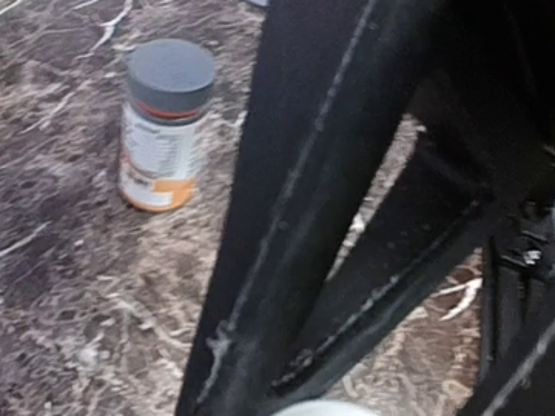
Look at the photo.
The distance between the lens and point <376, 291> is 8.2 cm.
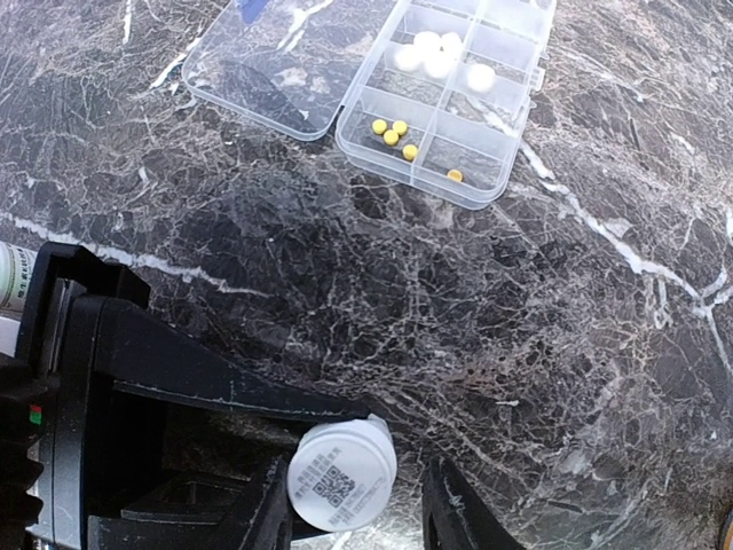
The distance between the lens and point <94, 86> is 17.9 cm.
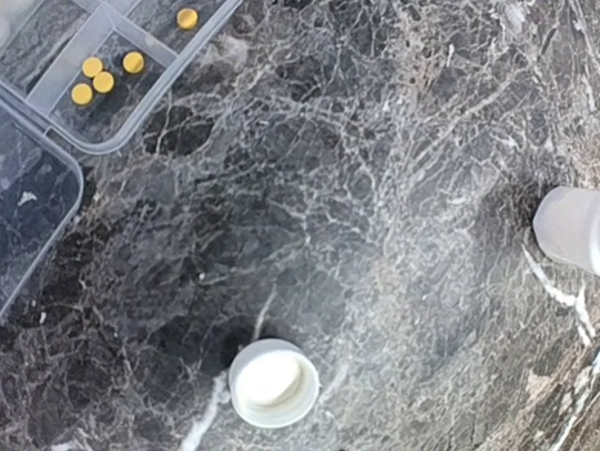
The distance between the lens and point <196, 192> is 12.2 cm.
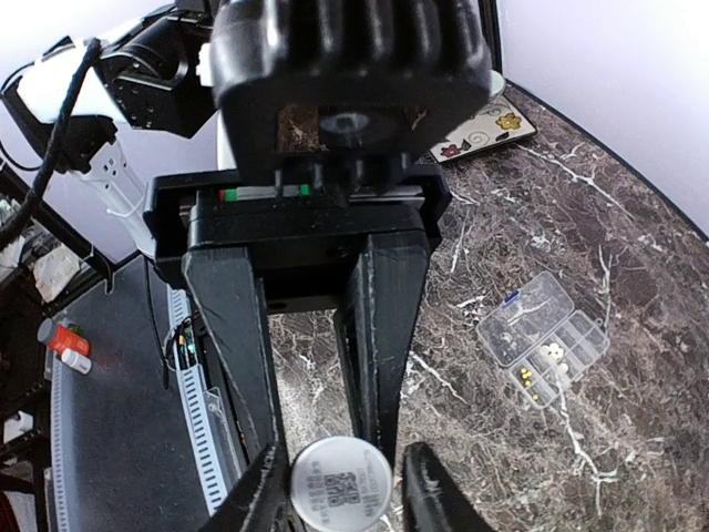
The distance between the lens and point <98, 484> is 48.1 cm.
